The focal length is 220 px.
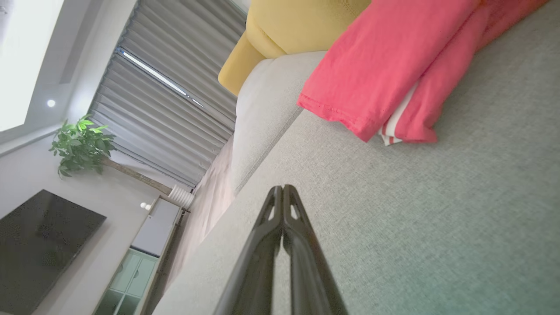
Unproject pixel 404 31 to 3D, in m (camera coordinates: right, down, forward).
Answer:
(0.104, -0.120, 0.176)

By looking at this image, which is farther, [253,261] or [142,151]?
[142,151]

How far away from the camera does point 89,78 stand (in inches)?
120.23

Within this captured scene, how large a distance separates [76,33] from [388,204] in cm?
409.7

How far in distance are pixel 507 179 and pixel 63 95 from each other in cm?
445.1

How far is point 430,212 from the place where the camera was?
0.138 metres

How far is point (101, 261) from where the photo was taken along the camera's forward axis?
7.116ft

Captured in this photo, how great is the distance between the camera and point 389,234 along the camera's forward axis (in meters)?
0.152

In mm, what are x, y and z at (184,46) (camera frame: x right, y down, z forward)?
(-1399, -1883, 3103)

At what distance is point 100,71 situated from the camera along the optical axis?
304.2 cm

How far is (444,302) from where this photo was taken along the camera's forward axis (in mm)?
112

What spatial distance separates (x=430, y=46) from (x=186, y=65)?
376.7 centimetres

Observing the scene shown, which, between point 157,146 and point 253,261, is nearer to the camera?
point 253,261

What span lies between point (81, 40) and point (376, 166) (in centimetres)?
418.9

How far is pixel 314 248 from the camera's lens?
68mm

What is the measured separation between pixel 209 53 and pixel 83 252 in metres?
2.979

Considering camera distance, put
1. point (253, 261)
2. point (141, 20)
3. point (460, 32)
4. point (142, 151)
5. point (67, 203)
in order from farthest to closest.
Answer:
point (142, 151)
point (141, 20)
point (67, 203)
point (460, 32)
point (253, 261)

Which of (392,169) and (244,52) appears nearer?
(392,169)

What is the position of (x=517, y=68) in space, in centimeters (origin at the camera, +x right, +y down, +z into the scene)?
(16.0, -7.2, 13.6)

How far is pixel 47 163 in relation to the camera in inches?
101.90

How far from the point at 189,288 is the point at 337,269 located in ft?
1.121

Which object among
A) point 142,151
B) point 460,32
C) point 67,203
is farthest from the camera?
point 142,151

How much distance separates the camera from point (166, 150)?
3771 millimetres
